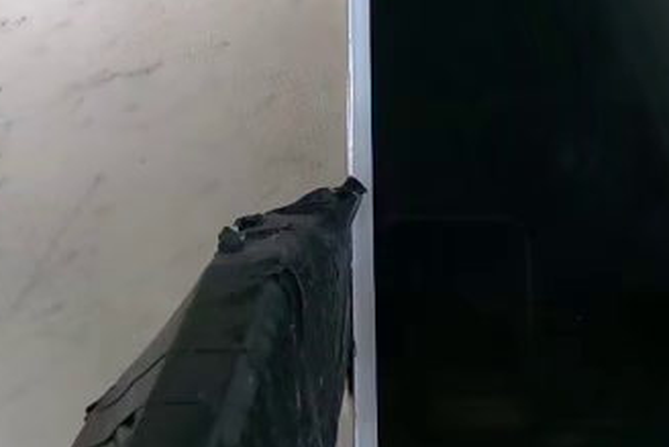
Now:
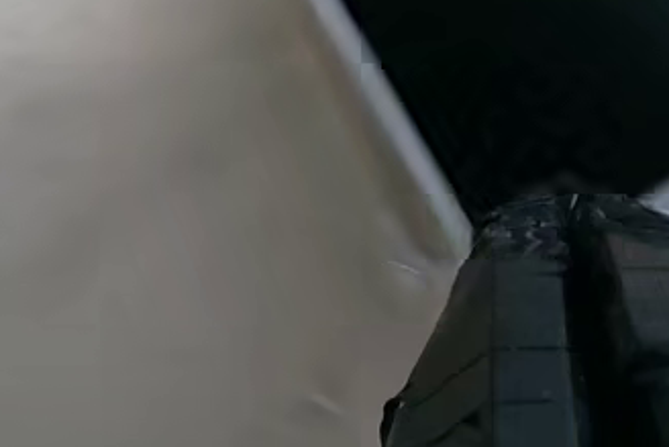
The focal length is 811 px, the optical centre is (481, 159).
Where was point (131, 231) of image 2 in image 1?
[39, 375]
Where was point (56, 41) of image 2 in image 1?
[45, 134]
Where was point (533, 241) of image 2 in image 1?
on the gripper
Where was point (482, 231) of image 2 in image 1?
on the gripper
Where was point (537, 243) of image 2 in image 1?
on the gripper
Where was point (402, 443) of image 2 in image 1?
on the gripper
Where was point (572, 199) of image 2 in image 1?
on the gripper
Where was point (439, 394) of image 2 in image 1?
on the gripper
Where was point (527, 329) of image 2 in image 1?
on the gripper
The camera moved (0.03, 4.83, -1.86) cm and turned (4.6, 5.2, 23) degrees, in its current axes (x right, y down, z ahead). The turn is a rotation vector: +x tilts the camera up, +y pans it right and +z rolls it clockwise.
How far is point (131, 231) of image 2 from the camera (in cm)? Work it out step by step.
Match in image 1: (39, 375)
Lens distortion: small
With the camera's turn undone = (39, 375) rotated by (-4.6, -5.2, -23) degrees = (69, 644)
Disparity in y = 644 - 231 = 413 px
Pixels from centre = 644 - 159 = 485 px
Depth = (focal length · move down - pixels from centre · move ahead) / disparity = (811 · 4.83 - 485 · (-1.86)) / 413 = (3917.13 - (-902.1)) / 413 = 4819.23 / 413 = 11.7 cm
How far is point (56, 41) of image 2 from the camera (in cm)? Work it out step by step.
Match in image 1: (45, 134)
Lens distortion: small
With the camera's turn undone = (45, 134) rotated by (-4.6, -5.2, -23) degrees = (-18, 397)
Disparity in y = 397 - 41 = 356 px
Pixels from centre = 397 - 159 = 238 px
Depth = (focal length · move down - pixels from centre · move ahead) / disparity = (811 · 4.83 - 238 · (-1.86)) / 356 = (3917.13 - (-442.68)) / 356 = 4359.81 / 356 = 12.2 cm
